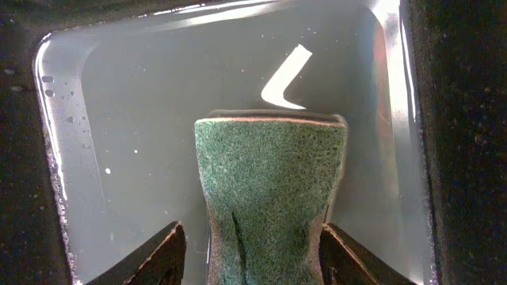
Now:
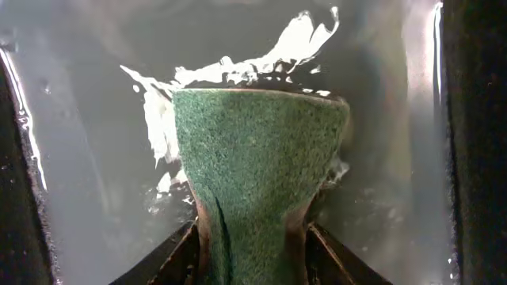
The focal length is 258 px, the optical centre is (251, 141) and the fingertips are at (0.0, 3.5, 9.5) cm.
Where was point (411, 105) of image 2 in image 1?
[394, 130]
